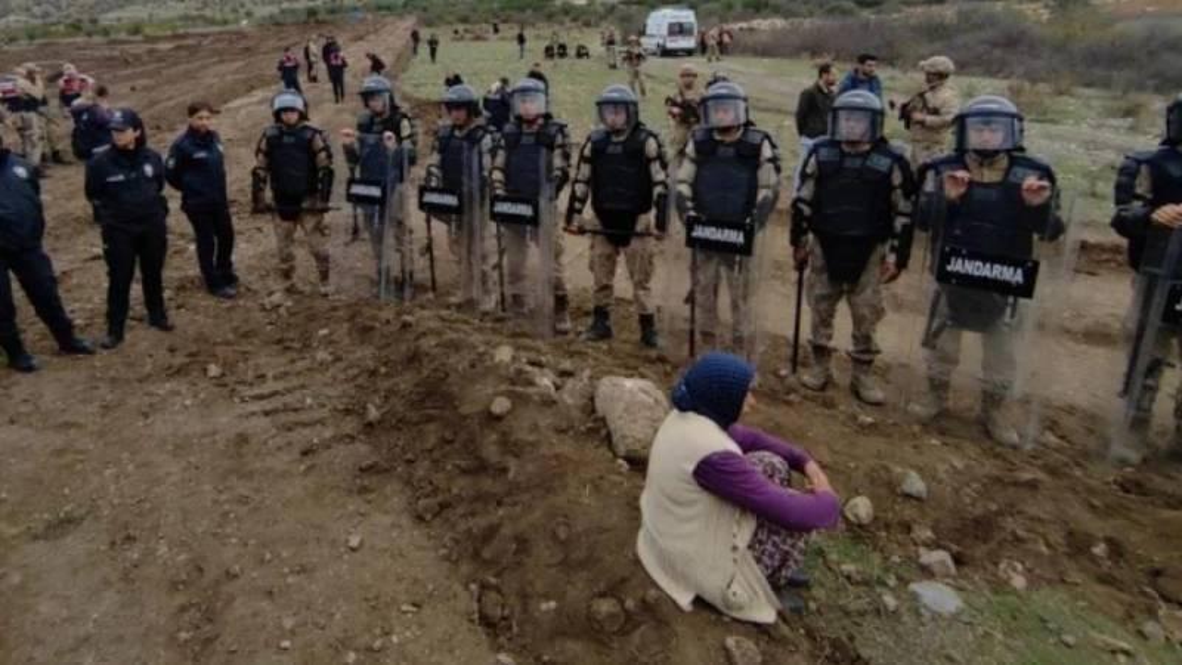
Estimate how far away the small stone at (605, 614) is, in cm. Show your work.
Edge pixels: (589, 614), (626, 614)
Physical span ~ 16.0 cm
Span in pixels = 626 - 589 = 37 px
Focal length ~ 970 px
Distance from the camera = focal length * physical span / span in pixels = 970 * 16.0 / 37 = 419.5 cm
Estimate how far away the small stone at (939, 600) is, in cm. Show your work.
Edge pixels: (908, 588), (964, 604)
Physical span ~ 27.1 cm
Span in pixels = sqrt((964 - 908)**2 + (604 - 588)**2) = 58 px
Distance from the camera = focal length * physical span / span in pixels = 970 * 27.1 / 58 = 453.2 cm
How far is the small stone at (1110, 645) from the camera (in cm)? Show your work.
Edge pixels: (1091, 636), (1134, 653)
Physical span ~ 20.3 cm
Span in pixels = sqrt((1134 - 1091)**2 + (653 - 636)**2) = 46 px
Distance from the camera = focal length * physical span / span in pixels = 970 * 20.3 / 46 = 428.1 cm
